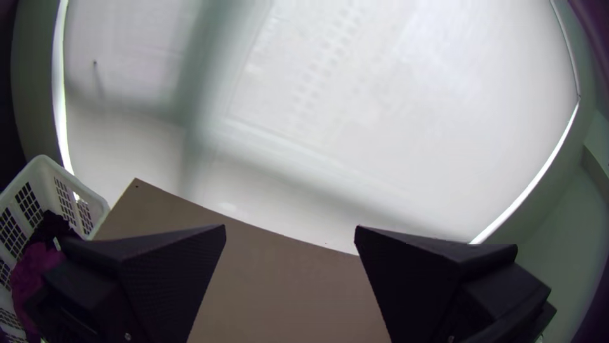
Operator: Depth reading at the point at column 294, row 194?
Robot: roughly 59.5 centimeters
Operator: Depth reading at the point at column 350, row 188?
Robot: roughly 58.2 centimeters
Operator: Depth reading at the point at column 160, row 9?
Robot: roughly 28.8 centimeters
